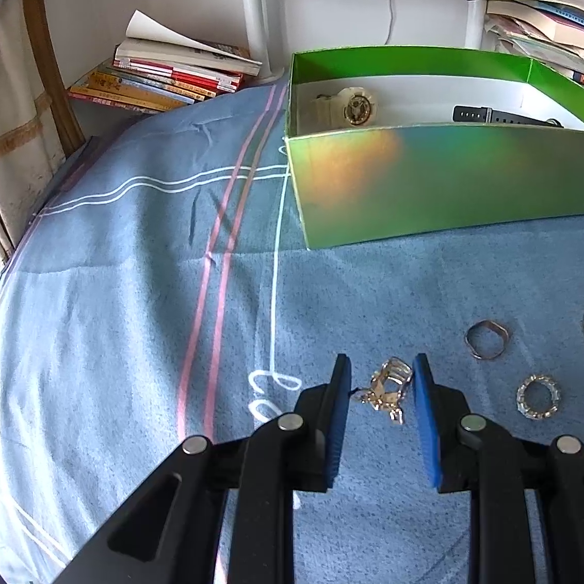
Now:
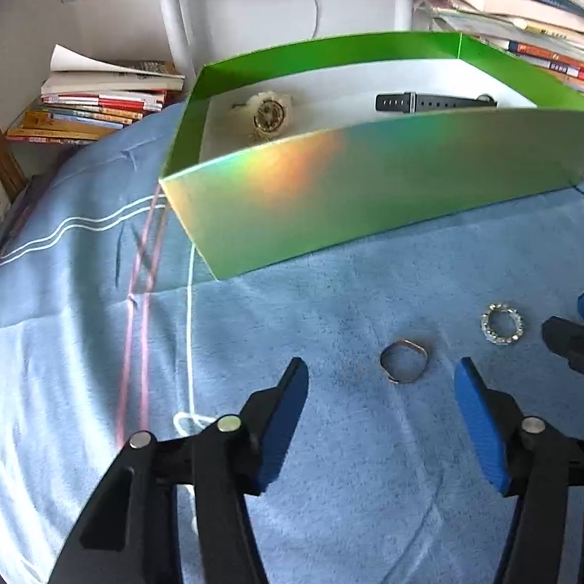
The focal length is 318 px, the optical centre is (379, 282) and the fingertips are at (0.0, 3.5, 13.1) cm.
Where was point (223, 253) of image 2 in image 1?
[324, 222]
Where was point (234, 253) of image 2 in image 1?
[332, 224]
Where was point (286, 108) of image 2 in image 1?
[373, 105]
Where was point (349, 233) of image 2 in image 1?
[435, 224]
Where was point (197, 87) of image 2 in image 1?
[295, 71]
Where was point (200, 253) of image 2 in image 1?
[300, 219]
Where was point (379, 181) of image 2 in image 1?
[460, 182]
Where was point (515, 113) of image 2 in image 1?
[578, 135]
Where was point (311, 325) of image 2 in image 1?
[403, 300]
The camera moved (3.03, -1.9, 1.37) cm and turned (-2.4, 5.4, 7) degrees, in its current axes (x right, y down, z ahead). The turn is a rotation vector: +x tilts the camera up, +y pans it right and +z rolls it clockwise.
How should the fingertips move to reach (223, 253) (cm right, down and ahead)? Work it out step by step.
Match in image 1: (324, 222)
Lens distortion: too large to triangulate
Depth by eye ≈ 14.7 cm
Right of the camera ≈ -7.9 cm
Down from the camera ≈ -1.5 cm
Offset = (right, down, depth) - fingertips = (-7.9, -1.5, 14.7) - (0.0, 3.5, 13.1) = (-7.9, -5.0, 1.6) cm
Would closing now pinch that exact spot? no
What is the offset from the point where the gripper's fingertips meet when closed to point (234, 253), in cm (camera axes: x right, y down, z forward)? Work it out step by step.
Match in image 1: (332, 224)
Lens distortion: too large to triangulate
Depth by eye ≈ 15.1 cm
Right of the camera ≈ -7.4 cm
Down from the camera ≈ -1.5 cm
Offset = (right, down, depth) - fingertips = (-7.4, -1.5, 15.1) - (0.0, 3.5, 13.1) = (-7.4, -5.0, 2.0) cm
Would closing now pinch that exact spot? no
